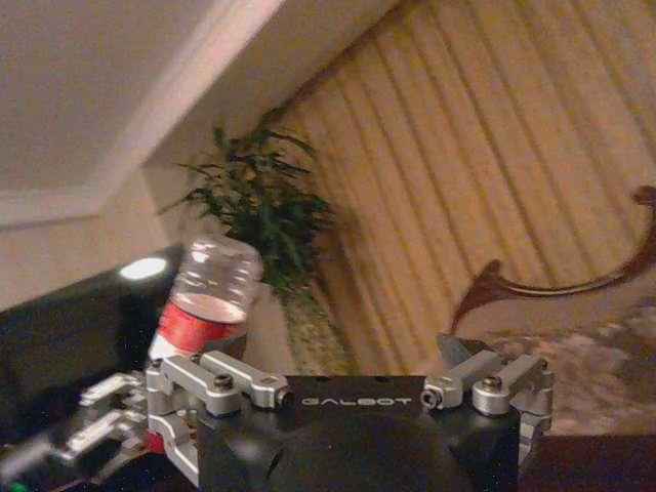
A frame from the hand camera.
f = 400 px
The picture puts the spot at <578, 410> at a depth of one hundred twenty-four centimetres.
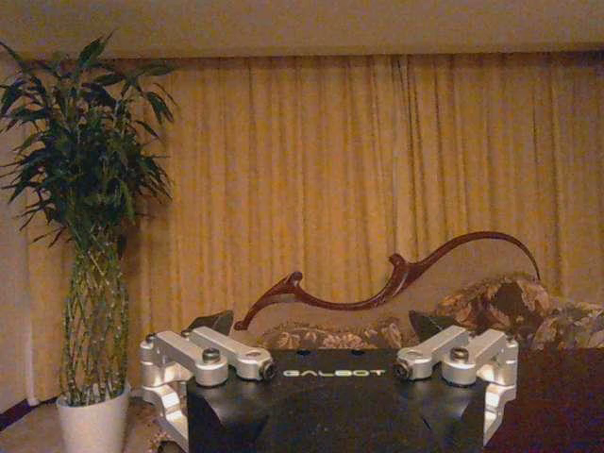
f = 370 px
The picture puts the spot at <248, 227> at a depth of two hundred fifty-five centimetres.
